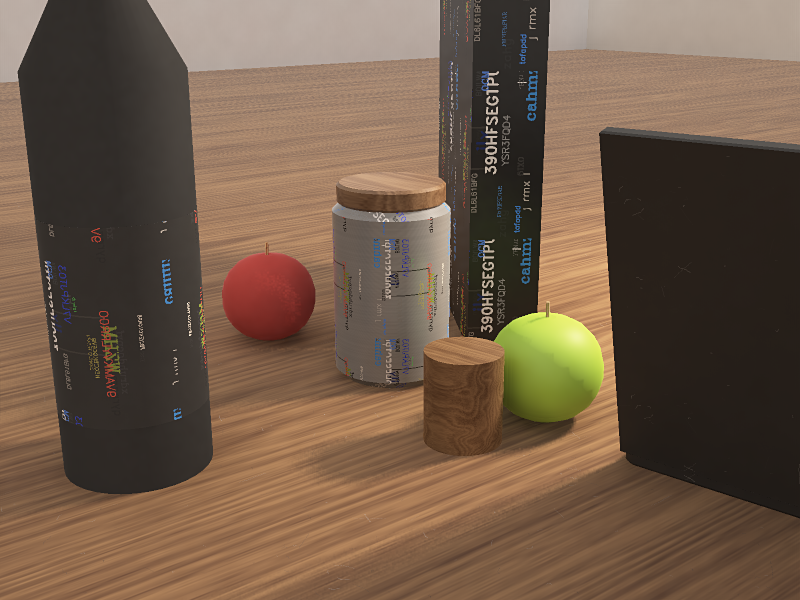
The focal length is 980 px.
Input: How far from the camera would you say pixel column 207, row 235 is?
Output: approx. 114.7 cm
Input: How far from the camera would you say the jar near column 389, row 275 is?
Output: approx. 67.6 cm
Input: How far from the camera would you say the cylinder near column 463, row 395 is?
Output: approx. 59.2 cm
Input: How far from the camera would you say pixel column 193, row 203 is?
Output: approx. 55.1 cm
Input: How far from the camera would you say pixel column 258, row 228 is?
Output: approx. 118.0 cm
Input: How far from the camera would you say pixel column 518, row 11 is?
Output: approx. 71.0 cm
